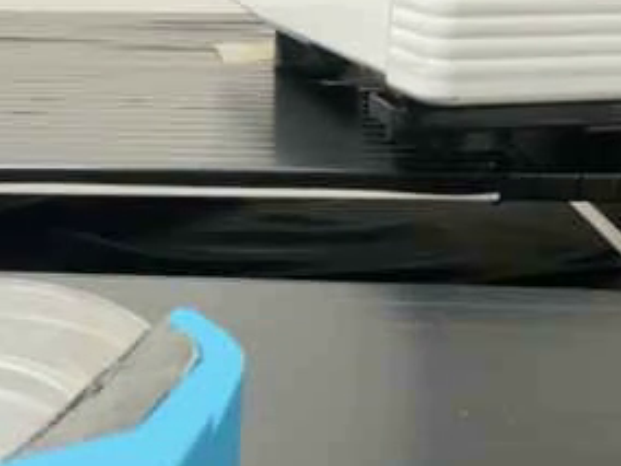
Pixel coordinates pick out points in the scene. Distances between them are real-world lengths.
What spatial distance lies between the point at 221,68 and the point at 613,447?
53.7 cm

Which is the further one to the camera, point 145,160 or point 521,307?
point 145,160

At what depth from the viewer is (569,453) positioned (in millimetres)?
243

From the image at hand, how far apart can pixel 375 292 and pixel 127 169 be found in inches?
6.96

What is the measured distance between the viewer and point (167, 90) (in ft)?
2.159

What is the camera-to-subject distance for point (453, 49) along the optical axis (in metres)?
0.397

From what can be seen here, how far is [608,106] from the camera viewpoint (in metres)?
0.441

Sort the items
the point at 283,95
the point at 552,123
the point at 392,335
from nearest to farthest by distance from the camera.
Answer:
1. the point at 392,335
2. the point at 552,123
3. the point at 283,95

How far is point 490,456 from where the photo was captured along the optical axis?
24.0cm

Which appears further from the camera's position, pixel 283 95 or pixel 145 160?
pixel 283 95

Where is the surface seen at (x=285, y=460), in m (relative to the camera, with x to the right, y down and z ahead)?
(-0.006, 0.054, 0.234)

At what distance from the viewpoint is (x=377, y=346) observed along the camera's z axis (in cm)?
29.3

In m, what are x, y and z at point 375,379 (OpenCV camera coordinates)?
(0.018, 0.040, 0.273)

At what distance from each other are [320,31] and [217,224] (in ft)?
1.410

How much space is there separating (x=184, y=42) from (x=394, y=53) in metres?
0.469

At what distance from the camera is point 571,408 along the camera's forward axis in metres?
0.263

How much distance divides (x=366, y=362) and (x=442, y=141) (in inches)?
9.86

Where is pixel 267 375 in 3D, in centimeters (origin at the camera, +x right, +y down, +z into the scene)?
(-1.2, 3.9, 27.3)

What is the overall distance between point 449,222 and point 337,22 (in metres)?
0.492

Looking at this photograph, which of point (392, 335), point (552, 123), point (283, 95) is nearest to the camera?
point (392, 335)

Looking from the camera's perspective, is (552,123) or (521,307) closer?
(521,307)

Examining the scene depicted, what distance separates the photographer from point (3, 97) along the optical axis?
621mm

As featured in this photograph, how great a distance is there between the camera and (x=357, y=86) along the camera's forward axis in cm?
65.6
